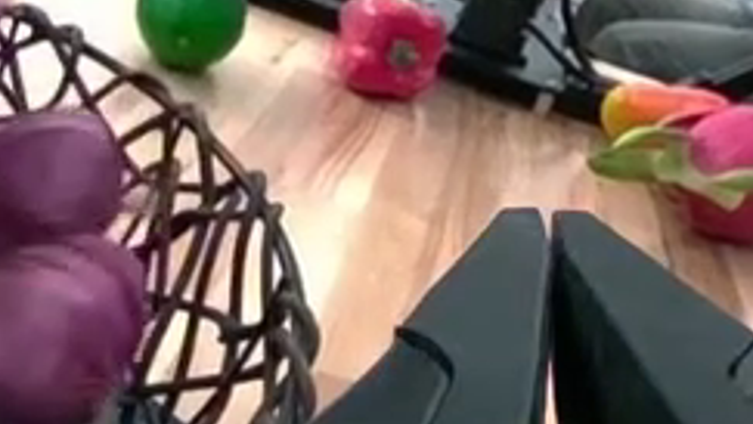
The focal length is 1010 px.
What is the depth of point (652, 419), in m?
0.067
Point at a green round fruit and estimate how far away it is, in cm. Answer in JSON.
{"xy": [193, 4], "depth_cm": 60.3}
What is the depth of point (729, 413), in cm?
6.3
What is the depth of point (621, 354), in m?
0.074
